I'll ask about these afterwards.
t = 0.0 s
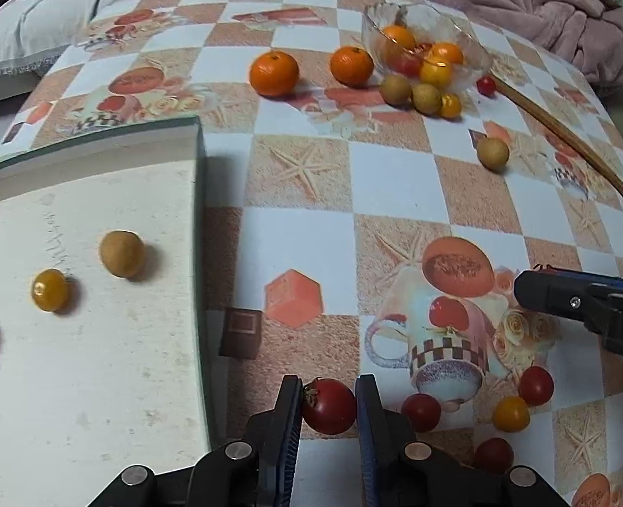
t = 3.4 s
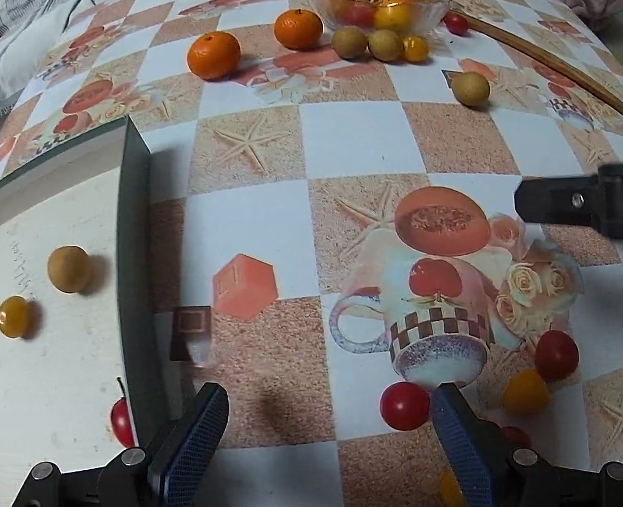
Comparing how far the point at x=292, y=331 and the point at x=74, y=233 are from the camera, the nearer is the point at x=292, y=331.
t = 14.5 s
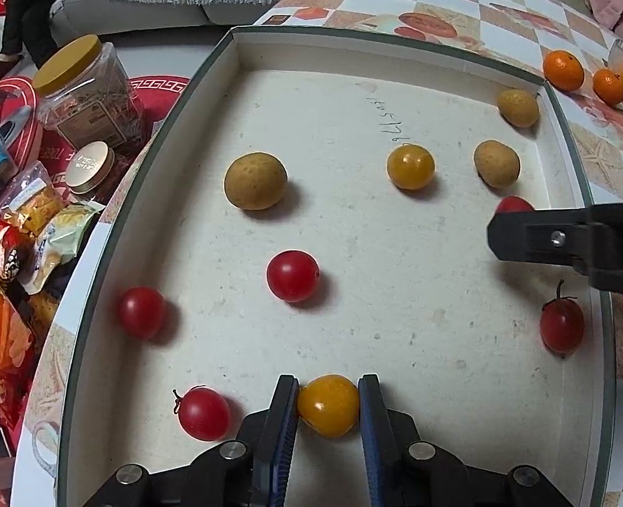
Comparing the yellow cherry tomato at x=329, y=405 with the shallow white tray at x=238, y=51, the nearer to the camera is the yellow cherry tomato.
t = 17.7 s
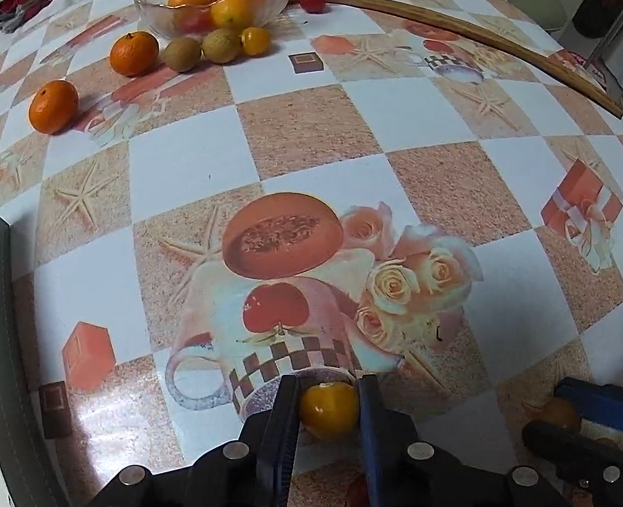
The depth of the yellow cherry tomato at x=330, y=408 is 10.2 centimetres.
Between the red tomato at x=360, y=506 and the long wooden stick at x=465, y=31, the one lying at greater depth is the long wooden stick.
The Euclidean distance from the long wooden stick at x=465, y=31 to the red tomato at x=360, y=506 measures 35.0 centimetres.
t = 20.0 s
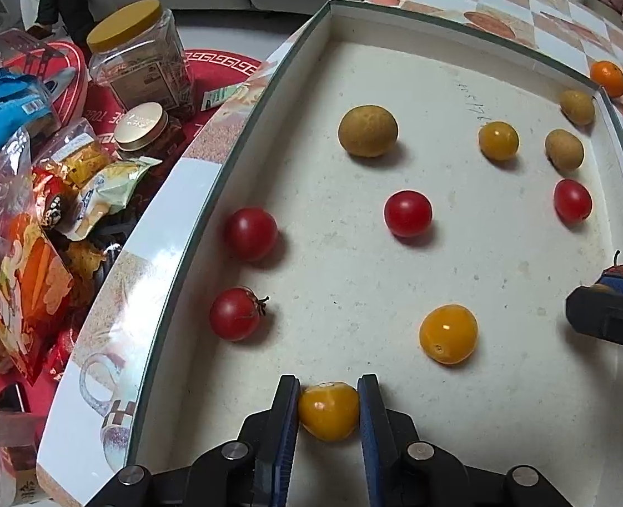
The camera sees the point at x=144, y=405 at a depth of 9.6 centimetres.
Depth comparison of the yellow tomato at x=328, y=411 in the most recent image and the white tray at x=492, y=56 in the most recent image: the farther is the white tray.
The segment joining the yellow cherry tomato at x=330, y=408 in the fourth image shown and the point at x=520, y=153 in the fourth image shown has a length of 19.3 centimetres.
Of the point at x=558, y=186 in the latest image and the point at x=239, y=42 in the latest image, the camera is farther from the point at x=239, y=42 in the latest image.
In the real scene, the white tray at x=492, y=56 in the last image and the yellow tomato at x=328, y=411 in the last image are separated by 24.5 centimetres, point to point.
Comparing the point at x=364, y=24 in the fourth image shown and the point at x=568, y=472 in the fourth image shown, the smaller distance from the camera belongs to the point at x=568, y=472 in the fourth image shown.
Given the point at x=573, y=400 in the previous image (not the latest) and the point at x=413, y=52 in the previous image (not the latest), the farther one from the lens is the point at x=413, y=52 in the previous image (not the latest).
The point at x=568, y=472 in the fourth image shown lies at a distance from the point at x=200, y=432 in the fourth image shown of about 14.3 centimetres.
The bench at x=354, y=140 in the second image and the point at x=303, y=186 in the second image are 4.5 centimetres apart.
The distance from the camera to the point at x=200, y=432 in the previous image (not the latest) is 11.4 centimetres.
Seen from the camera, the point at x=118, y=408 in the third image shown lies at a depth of 11.9 centimetres.
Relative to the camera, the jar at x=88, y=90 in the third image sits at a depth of 32.6 centimetres.
